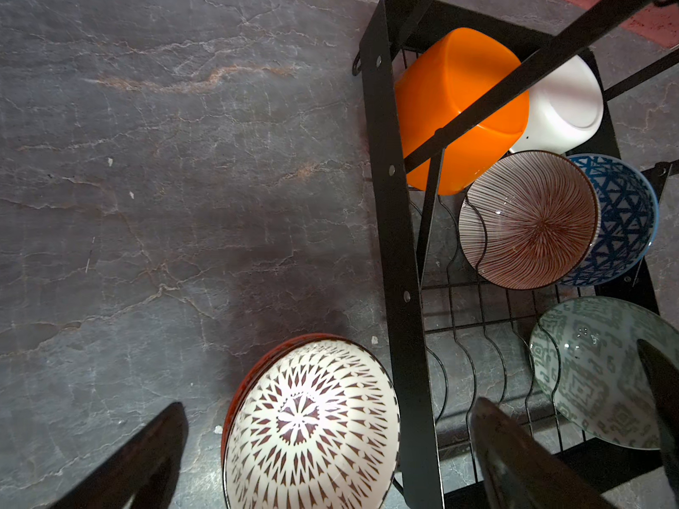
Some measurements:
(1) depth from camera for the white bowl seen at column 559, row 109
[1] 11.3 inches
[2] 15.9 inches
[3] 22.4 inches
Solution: 1
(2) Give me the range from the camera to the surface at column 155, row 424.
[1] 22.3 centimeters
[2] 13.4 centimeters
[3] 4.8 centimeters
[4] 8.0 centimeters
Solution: 4
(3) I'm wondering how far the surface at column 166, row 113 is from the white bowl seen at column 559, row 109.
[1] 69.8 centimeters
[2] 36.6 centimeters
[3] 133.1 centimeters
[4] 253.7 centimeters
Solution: 2
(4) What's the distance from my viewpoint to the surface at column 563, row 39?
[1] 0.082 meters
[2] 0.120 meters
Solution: 2
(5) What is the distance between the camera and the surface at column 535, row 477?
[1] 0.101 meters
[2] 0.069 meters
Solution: 2
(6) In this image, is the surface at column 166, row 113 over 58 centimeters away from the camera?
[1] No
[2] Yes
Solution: 1
